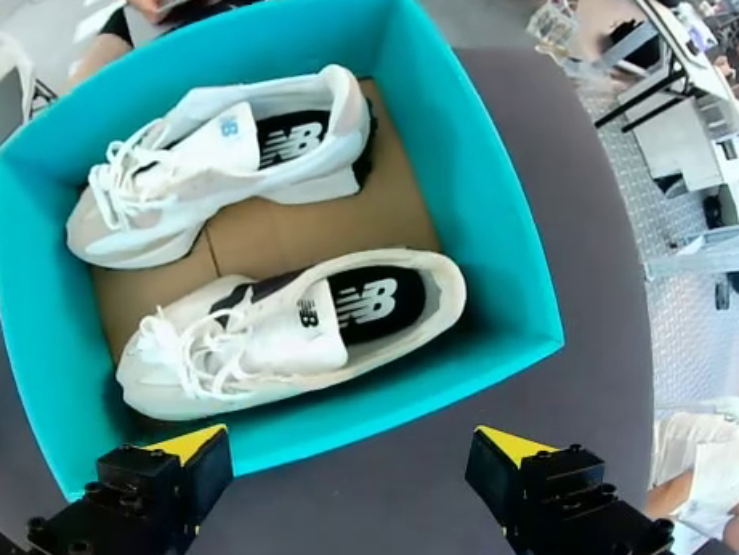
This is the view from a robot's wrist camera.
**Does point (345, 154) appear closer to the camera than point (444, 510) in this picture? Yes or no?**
yes

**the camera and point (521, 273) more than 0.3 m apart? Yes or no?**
no

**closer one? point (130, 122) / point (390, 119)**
point (130, 122)

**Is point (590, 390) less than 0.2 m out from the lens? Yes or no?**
no

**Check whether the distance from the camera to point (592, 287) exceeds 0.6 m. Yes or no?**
no

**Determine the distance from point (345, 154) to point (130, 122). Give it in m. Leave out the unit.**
0.205

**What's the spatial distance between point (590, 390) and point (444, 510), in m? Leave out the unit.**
0.236

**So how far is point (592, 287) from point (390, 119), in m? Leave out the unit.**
0.310

